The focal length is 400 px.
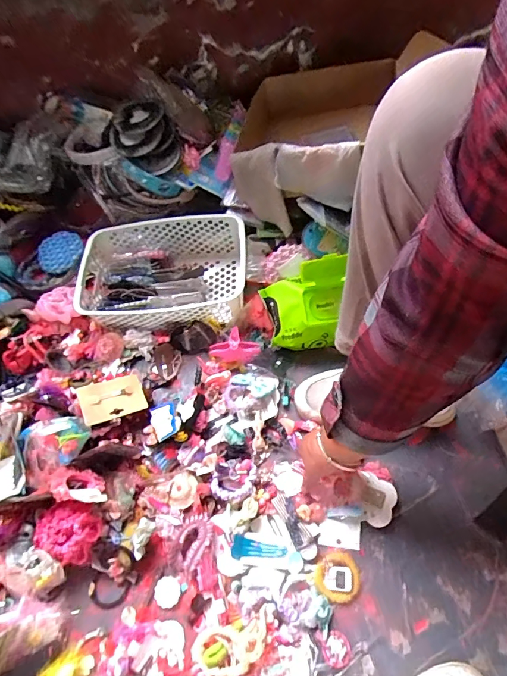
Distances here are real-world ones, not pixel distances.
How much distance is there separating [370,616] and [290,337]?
393 millimetres

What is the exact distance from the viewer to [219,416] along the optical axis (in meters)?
0.645

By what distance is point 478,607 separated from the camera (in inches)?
19.63

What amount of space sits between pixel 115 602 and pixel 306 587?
0.253 m

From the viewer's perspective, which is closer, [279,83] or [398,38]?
[279,83]

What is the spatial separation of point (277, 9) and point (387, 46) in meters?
0.281

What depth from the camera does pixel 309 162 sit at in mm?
628

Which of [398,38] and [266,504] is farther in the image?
[398,38]

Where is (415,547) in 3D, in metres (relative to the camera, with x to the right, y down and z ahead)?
(0.220, 0.285, 0.541)

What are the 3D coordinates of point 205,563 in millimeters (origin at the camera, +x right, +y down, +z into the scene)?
(-63, 290, 514)

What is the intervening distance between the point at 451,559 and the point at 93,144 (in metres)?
0.998

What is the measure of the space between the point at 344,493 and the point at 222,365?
0.911 feet

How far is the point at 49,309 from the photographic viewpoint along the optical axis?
731mm

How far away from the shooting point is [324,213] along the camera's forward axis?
0.657 m

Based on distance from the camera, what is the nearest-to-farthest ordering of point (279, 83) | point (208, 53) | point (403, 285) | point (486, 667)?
1. point (403, 285)
2. point (486, 667)
3. point (279, 83)
4. point (208, 53)

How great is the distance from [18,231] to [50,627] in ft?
2.344

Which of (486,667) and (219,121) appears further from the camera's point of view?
(219,121)

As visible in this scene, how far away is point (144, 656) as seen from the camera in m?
0.479

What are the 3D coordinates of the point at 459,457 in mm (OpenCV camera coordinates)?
(306, 179, 594)

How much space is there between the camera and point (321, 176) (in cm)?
63.5

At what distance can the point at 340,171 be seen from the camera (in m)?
0.627

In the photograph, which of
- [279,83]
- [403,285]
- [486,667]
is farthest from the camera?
[279,83]

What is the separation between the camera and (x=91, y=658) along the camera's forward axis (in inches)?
19.61
